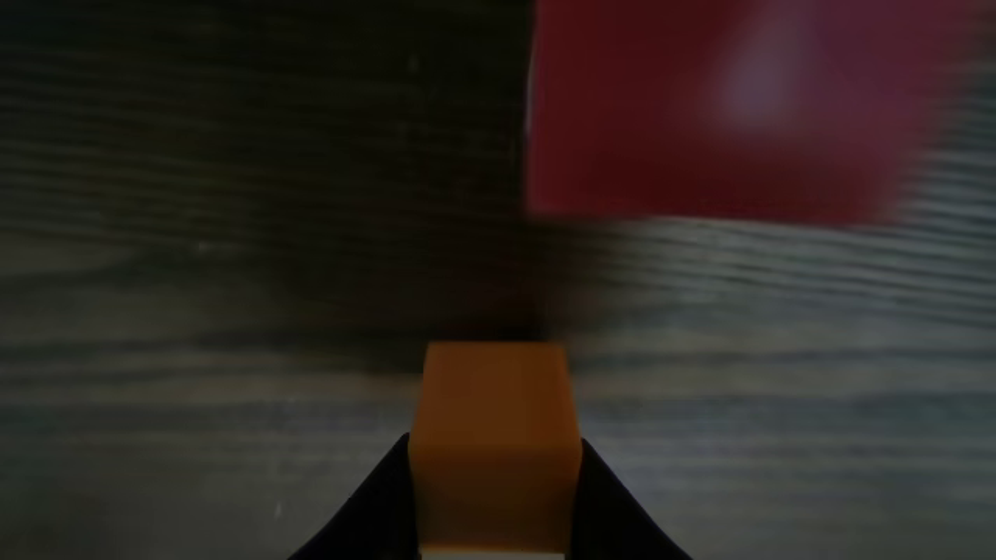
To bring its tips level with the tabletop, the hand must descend 2 centimetres.
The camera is 9 centimetres above the tabletop.
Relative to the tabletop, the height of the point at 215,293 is 0 centimetres.
